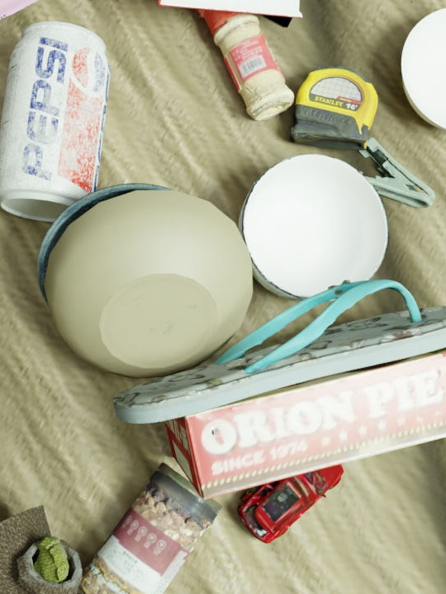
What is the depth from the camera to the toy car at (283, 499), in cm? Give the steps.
Edges: (260, 540), (341, 465)
True size across the view ≈ 8.5 cm
Apparent size = √((341 − 260)² + (540 − 465)²) = 110 px
Focal length ≈ 760 px
Depth = focal length × true size ÷ apparent size = 760 × 8.5 ÷ 110 = 58.7 cm
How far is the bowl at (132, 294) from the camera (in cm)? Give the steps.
Edges: (39, 282), (252, 282)
True size across the view ≈ 15.0 cm
Apparent size = 252 − 39 = 213 px
Depth = focal length × true size ÷ apparent size = 760 × 15.0 ÷ 213 = 53.5 cm
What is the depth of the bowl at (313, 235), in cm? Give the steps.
Edges: (239, 226), (387, 226)
True size across the view ≈ 11.6 cm
Apparent size = 387 − 239 = 148 px
Depth = focal length × true size ÷ apparent size = 760 × 11.6 ÷ 148 = 59.6 cm
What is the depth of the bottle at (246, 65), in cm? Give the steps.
Edges: (220, 11), (271, 118)
True size across the view ≈ 9.8 cm
Apparent size = √((271 − 220)² + (118 − 11)²) = 119 px
Depth = focal length × true size ÷ apparent size = 760 × 9.8 ÷ 119 = 62.6 cm
